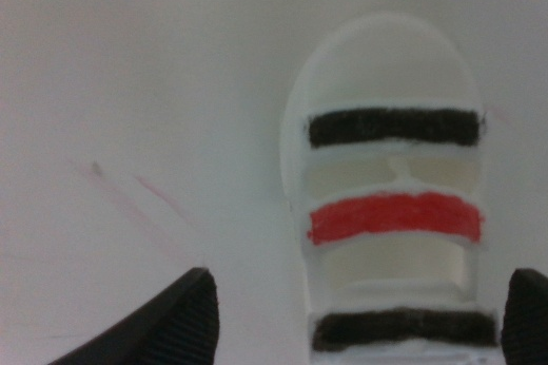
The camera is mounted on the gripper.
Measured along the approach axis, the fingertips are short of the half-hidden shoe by 0.6 in.
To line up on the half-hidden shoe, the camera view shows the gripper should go up.
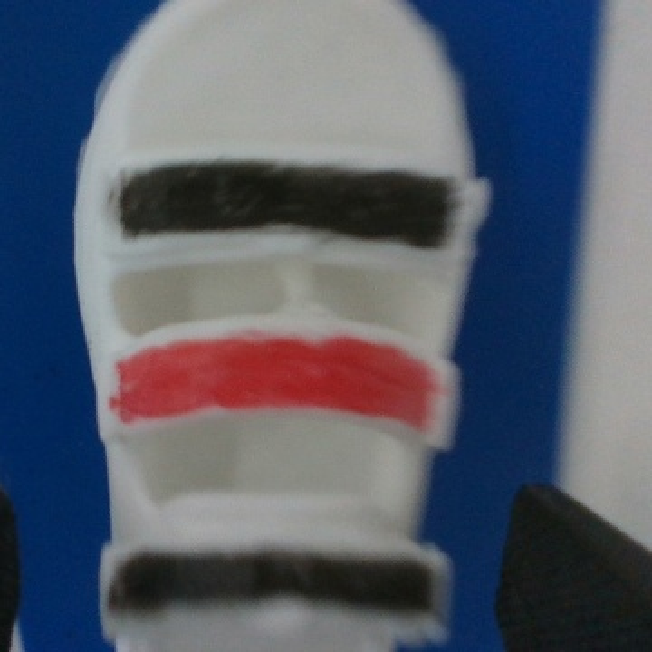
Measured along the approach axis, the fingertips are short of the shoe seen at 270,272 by 0.4 in.
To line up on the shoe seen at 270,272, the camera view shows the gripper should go up.
